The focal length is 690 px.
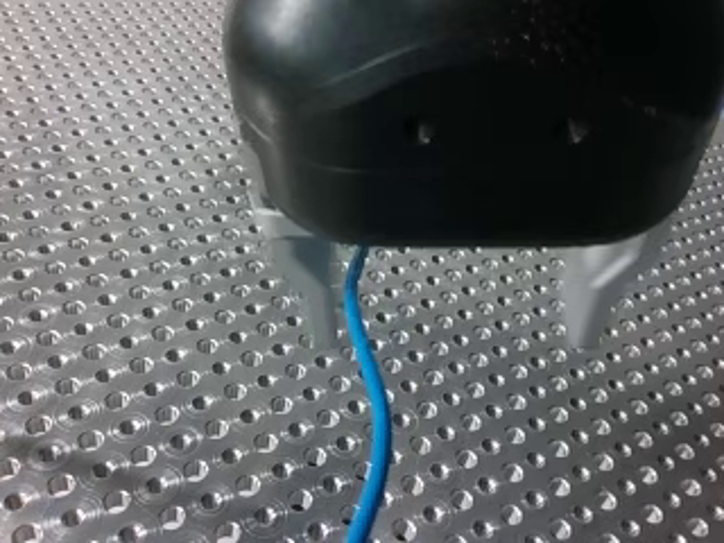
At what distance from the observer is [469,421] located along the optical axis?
303 millimetres

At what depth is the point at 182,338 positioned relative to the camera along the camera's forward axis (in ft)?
1.008

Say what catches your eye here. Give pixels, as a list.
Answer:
- blue cable (372, 397)

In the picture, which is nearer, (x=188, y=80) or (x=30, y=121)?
(x=30, y=121)

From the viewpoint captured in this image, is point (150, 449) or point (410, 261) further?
point (410, 261)

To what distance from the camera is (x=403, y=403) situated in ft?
0.985

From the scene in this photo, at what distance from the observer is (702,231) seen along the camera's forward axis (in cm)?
46.5

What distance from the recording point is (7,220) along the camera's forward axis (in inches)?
13.65

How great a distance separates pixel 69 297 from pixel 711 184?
18.21 inches

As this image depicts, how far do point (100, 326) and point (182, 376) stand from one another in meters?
0.044

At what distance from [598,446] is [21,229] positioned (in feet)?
0.951

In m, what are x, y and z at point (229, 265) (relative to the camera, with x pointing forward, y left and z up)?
(0.350, 0.066, 0.003)

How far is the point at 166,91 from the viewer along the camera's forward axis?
0.473 metres

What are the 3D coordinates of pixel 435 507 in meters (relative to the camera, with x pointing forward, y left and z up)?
(0.264, -0.029, -0.092)

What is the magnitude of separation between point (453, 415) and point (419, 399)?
0.65 inches

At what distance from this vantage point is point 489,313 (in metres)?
0.361

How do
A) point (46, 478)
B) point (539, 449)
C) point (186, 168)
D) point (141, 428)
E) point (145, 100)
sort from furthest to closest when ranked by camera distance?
point (145, 100) → point (186, 168) → point (539, 449) → point (141, 428) → point (46, 478)

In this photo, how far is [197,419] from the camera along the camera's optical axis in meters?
0.276
